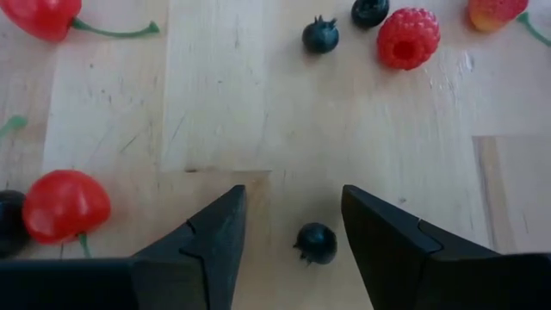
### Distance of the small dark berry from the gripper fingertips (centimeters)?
1.6 centimeters

